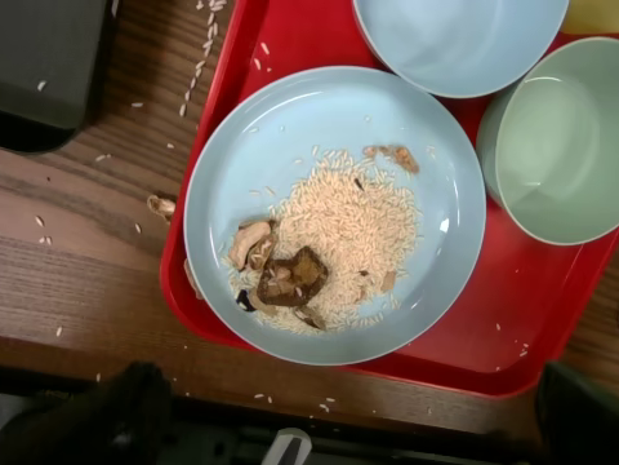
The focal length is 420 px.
Operator: From which side should air be blown at the yellow cup to move it toward the photo's middle, right or left? Answer in JSON.
Robot: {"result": "right"}
Operator: If the image were rotated a full 360 degrees, which side would the yellow cup be on, left or right? Answer in JSON.
Robot: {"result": "right"}
